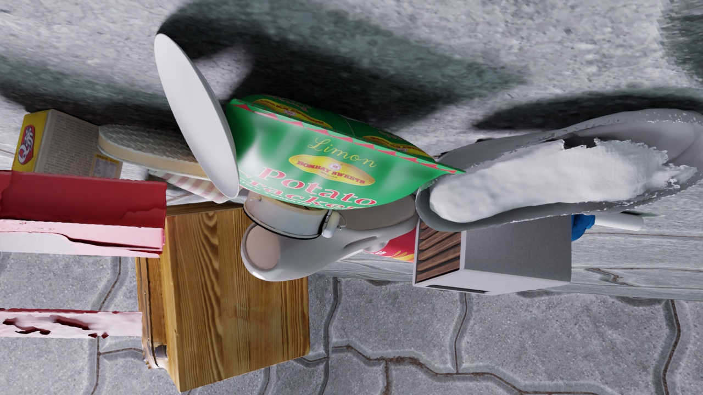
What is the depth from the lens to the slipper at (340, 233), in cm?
67.3
